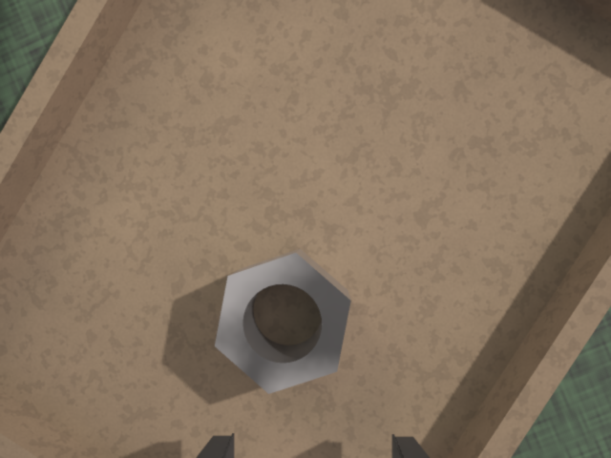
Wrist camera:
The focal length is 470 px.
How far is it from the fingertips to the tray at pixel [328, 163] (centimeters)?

7.7

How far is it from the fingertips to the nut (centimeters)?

2.6

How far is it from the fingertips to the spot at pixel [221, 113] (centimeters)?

9.5

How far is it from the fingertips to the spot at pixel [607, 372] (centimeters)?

8.8

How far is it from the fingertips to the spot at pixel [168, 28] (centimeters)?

12.3

